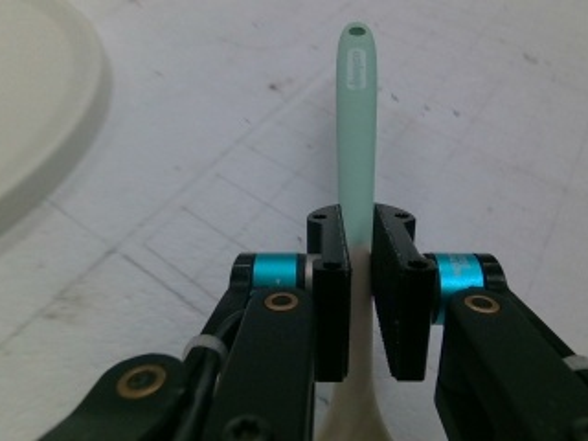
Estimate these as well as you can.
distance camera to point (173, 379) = 56 millimeters.
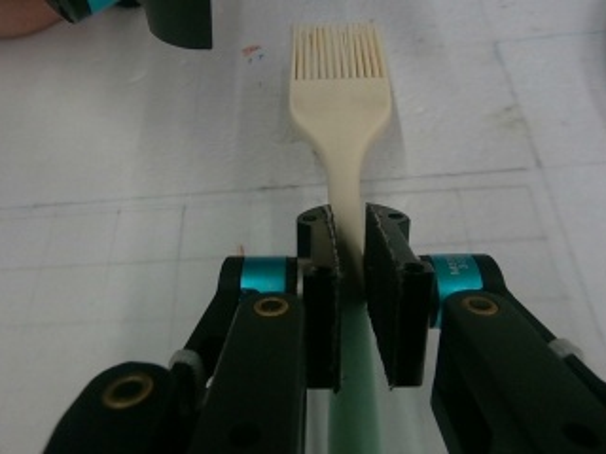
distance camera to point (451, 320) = 65 millimeters.
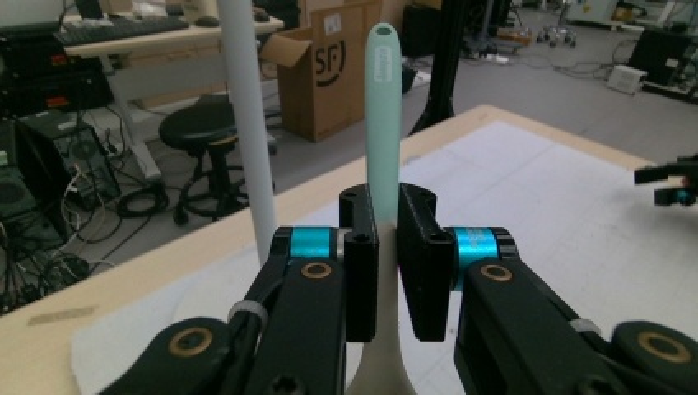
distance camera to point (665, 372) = 48 millimeters.
